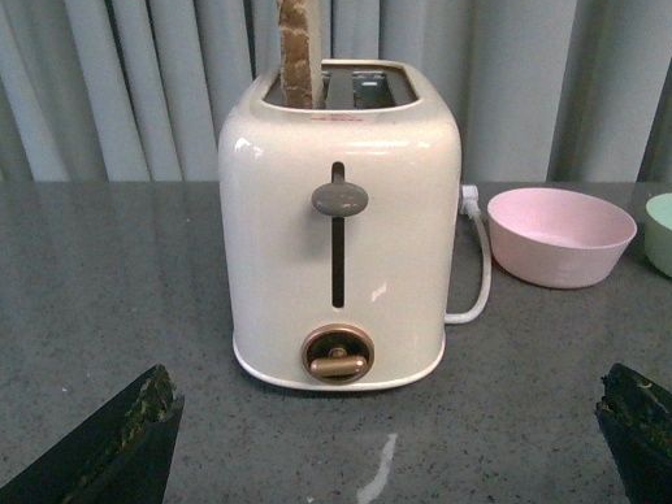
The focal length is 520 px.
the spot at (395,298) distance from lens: 269 mm.
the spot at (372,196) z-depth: 241 mm.
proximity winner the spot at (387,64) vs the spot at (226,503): The spot at (226,503).
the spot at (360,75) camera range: 400 mm.
